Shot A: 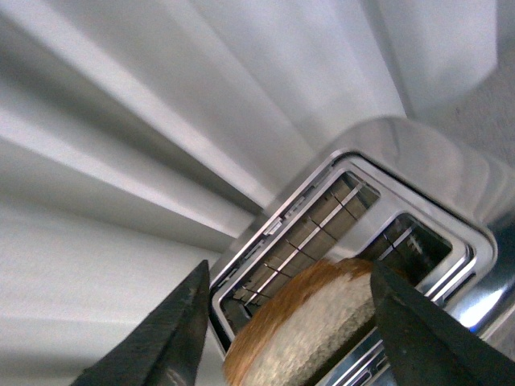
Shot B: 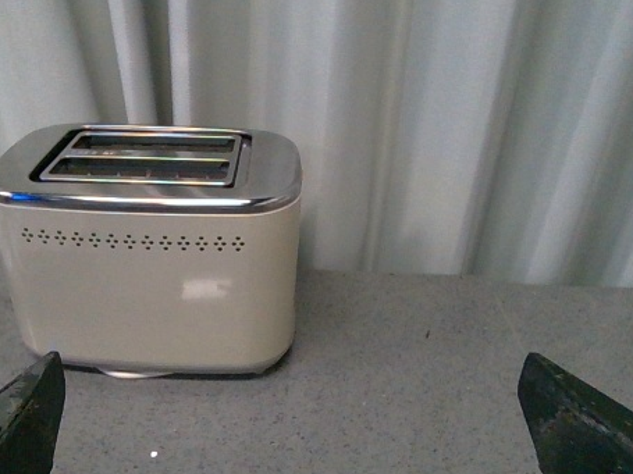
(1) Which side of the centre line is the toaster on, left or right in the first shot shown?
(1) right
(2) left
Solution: (1)
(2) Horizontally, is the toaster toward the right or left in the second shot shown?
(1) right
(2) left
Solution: (2)
